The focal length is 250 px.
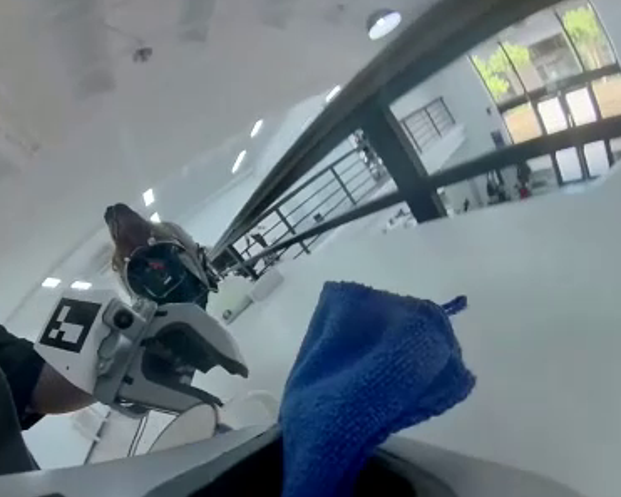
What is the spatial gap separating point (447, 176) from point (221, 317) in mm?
631

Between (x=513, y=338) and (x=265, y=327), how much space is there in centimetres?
41.7

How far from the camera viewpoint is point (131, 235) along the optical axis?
1.136m

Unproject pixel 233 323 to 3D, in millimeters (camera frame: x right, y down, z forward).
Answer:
(-209, 197, 643)

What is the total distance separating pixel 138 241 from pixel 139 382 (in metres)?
1.182

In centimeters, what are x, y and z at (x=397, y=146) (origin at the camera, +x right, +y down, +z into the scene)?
(16.2, -19.8, 47.2)

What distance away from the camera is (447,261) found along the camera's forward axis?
0.274 m

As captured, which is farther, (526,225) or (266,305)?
(266,305)

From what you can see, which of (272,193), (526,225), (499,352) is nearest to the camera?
(499,352)

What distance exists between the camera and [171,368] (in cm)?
19.4

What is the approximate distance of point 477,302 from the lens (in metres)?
0.196

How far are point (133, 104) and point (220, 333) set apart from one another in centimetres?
397.2

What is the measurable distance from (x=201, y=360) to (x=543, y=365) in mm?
262

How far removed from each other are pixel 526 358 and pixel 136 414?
33.1 cm

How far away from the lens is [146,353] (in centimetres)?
18.6

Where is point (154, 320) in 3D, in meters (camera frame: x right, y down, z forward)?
(-0.141, 0.059, 0.201)

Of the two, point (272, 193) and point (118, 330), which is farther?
point (272, 193)

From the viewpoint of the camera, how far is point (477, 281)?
21.6 cm

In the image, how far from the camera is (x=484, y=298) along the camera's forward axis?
193 mm

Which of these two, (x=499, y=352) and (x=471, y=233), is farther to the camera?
(x=471, y=233)

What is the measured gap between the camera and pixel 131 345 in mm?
182

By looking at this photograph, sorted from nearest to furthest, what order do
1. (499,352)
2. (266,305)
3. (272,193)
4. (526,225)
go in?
(499,352) → (526,225) → (266,305) → (272,193)

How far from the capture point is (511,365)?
0.418 ft
